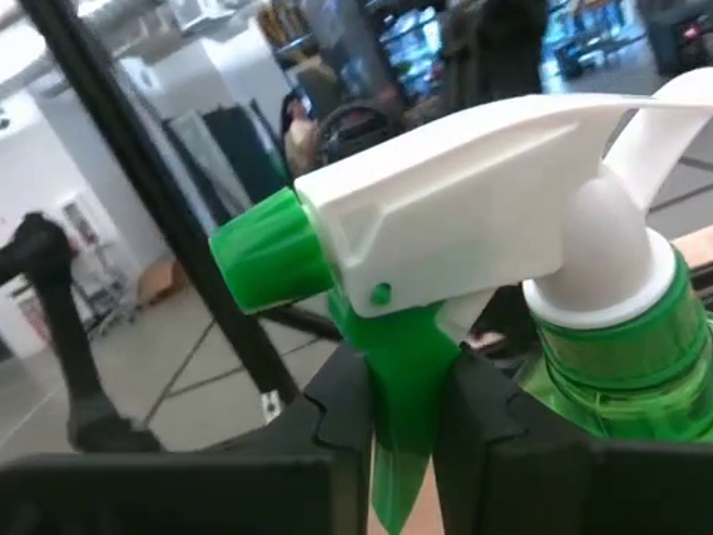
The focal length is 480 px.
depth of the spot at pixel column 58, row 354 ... 59.2 centimetres.
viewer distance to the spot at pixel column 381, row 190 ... 7.7 centimetres.
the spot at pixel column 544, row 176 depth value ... 8.4 centimetres.
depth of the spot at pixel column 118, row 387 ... 346.5 centimetres.
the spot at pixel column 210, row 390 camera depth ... 279.9 centimetres.
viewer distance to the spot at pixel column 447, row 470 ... 8.2 centimetres.
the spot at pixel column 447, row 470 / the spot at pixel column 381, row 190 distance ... 4.8 centimetres.
